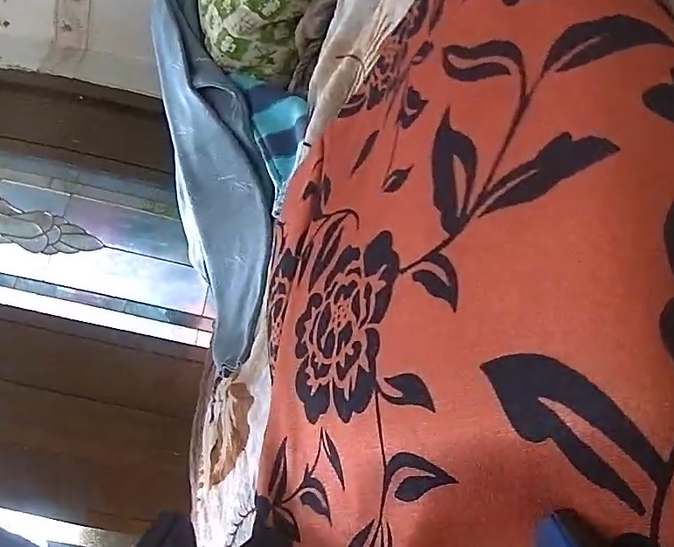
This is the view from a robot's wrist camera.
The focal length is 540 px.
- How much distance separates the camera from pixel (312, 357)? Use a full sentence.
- The camera is separated from pixel (312, 357) by 21.6 cm.
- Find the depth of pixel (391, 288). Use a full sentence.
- Judging by eye, pixel (391, 288) is 17.3 cm from the camera.
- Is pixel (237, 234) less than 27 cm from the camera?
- no
